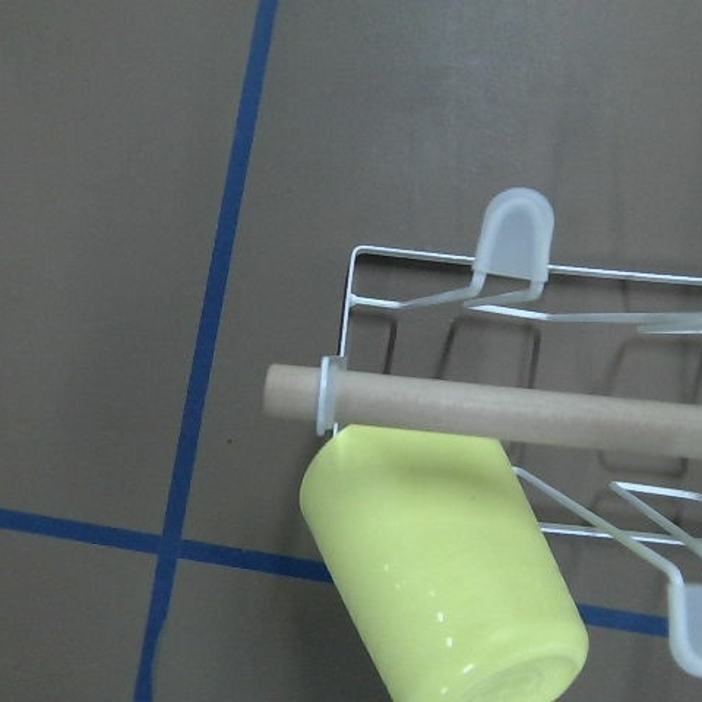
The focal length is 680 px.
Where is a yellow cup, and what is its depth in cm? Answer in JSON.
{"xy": [420, 518], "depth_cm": 19.9}
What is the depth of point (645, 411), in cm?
17.0
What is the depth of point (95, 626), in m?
0.339
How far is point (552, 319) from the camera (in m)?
0.330
